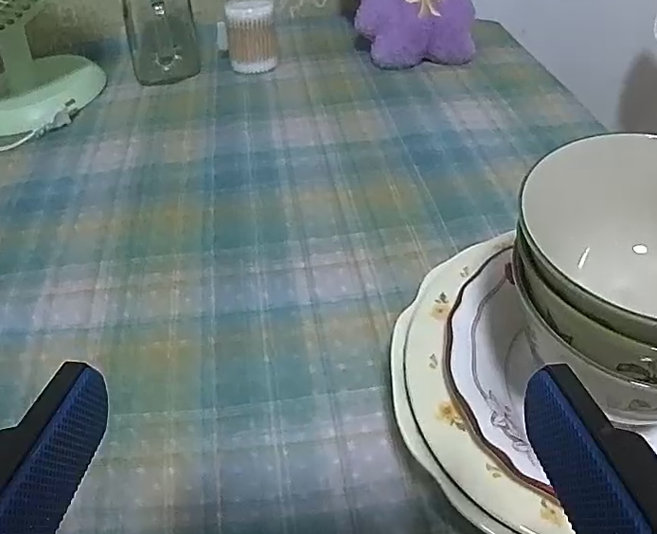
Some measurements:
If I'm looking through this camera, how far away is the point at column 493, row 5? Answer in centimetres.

72.6 centimetres

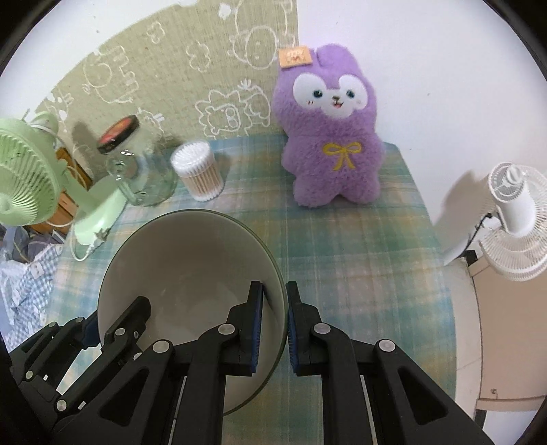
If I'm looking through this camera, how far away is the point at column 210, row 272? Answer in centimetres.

15.2 centimetres

